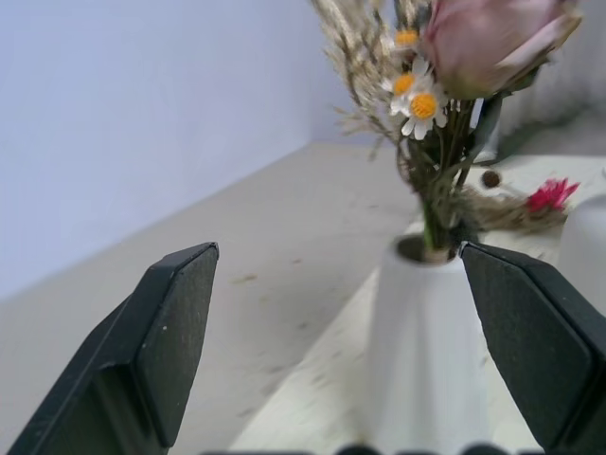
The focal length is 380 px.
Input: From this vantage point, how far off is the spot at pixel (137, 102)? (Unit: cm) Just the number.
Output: 54.9
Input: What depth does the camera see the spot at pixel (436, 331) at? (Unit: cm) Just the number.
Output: 17.5
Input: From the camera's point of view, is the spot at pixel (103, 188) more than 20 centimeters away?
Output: Yes.
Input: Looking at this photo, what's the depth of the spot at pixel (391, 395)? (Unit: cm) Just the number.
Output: 19.9
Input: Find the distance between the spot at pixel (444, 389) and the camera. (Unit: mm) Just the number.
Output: 186
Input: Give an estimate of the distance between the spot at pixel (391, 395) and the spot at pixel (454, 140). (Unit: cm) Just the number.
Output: 13.5
